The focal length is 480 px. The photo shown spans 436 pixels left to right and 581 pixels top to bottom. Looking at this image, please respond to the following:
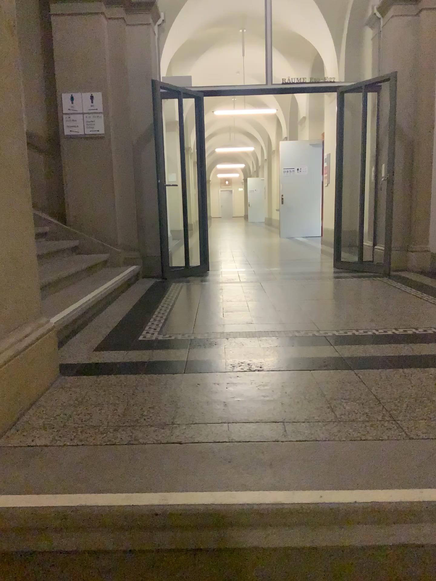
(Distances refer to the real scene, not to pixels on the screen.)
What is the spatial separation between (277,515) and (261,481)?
10 cm

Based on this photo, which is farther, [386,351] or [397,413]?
[386,351]

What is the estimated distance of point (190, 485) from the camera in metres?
1.35

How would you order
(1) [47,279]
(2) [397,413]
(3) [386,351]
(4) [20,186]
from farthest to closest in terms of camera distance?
1. (1) [47,279]
2. (3) [386,351]
3. (4) [20,186]
4. (2) [397,413]

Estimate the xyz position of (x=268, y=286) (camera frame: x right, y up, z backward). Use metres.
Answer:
(0.49, -0.02, -4.62)

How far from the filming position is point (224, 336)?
9.70ft

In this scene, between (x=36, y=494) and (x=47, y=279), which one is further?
(x=47, y=279)

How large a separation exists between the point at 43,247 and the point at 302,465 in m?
4.13

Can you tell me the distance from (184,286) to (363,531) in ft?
12.0

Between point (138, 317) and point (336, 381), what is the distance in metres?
1.75

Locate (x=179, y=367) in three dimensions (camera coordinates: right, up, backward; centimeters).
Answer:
(-19, -41, -239)

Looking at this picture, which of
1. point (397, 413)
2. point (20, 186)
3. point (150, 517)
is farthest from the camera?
point (20, 186)

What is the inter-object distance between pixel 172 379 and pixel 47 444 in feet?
2.39

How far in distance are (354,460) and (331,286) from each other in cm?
320

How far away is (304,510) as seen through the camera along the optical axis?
4.19 ft

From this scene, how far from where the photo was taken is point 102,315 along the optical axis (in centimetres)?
352

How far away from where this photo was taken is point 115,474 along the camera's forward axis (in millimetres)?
1421

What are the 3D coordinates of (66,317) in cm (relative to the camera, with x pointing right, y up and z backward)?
(-80, -18, -257)

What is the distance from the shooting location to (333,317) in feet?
11.0

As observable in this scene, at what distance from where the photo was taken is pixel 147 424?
176 centimetres

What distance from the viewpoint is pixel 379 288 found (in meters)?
4.38

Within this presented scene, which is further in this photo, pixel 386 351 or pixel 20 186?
pixel 386 351

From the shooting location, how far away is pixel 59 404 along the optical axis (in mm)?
1958
